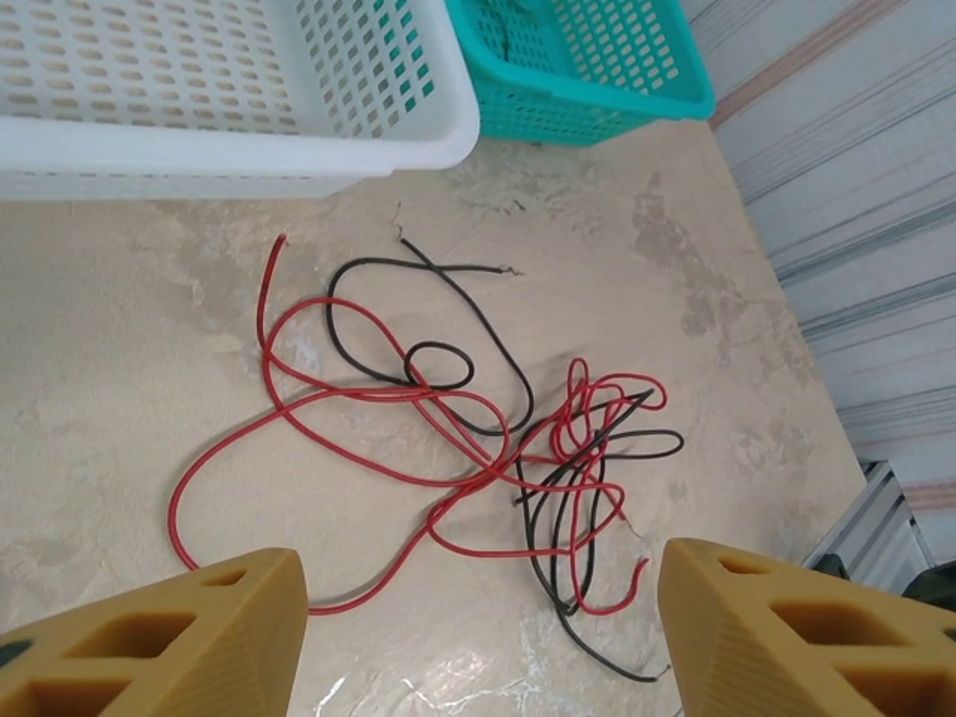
<question>Calculate the end-effector-frame translation, excluding approach, that aligns the gripper with the white basket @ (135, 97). Use millimetres. Reply in plain English.</question>
<answer>The move is 176 mm left and 61 mm up.</answer>
<question>How far does the hand need to go straight ahead to be even with the white basket (millimetres)? Reply in plain English.</question>
<answer>About 253 mm along the axis.</answer>
